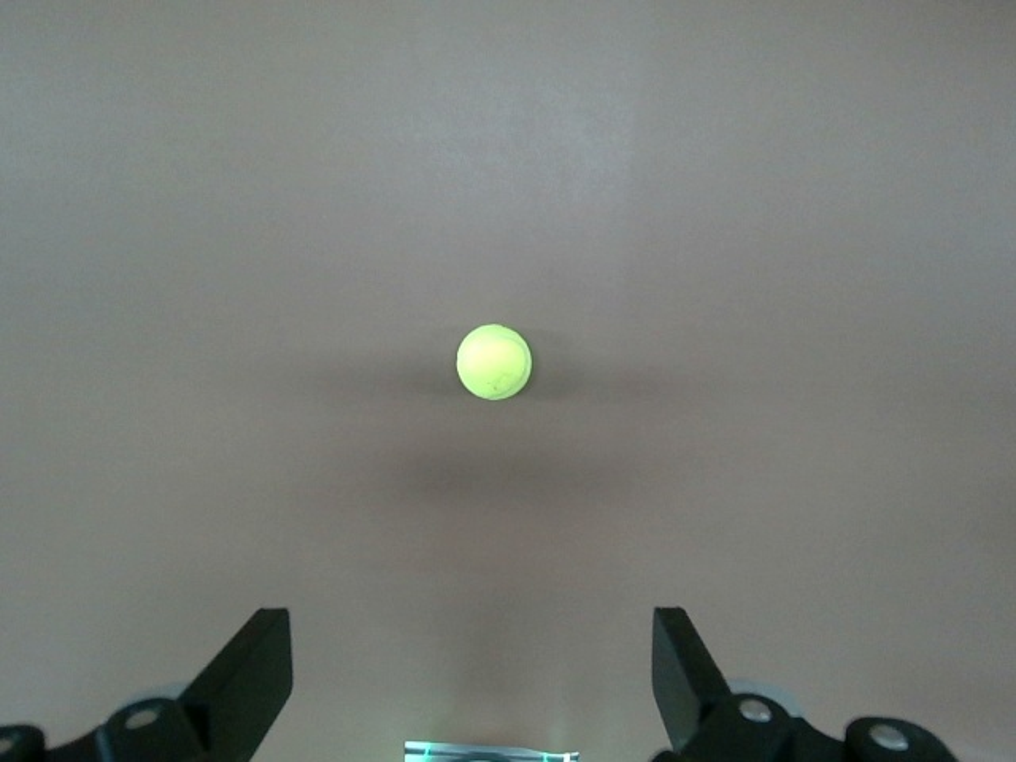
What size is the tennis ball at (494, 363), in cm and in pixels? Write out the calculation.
Actual size ≈ 6.4 cm
Endpoints: (494, 324), (494, 399)
Apparent size = 399 − 324 = 75 px
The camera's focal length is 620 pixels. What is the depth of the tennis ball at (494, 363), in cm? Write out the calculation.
Distance from the camera = focal length × actual size ÷ apparent size = 620 × 6.4 ÷ 75 = 52.9 cm
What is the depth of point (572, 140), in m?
0.528
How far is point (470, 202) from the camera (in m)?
0.542
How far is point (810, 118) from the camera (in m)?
0.522
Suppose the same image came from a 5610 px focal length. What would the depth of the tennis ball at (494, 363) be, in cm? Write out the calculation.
Distance from the camera = focal length × actual size ÷ apparent size = 5610 × 6.4 ÷ 75 = 478.7 cm
